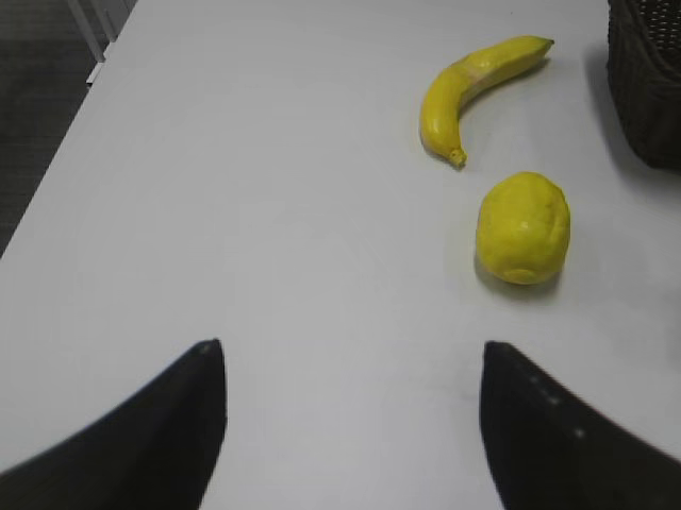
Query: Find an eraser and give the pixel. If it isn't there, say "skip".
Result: skip
Query: Is it point (x=428, y=322) or point (x=38, y=281) that's farther from the camera?
Result: point (x=38, y=281)
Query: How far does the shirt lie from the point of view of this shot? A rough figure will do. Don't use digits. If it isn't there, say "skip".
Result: skip
Query: Locate the yellow banana with one point. If it isn't there, say "skip".
Result: (x=474, y=89)
Query: Point to the pale lemon-like fruit. If it isn't there, say "skip".
Result: (x=524, y=227)
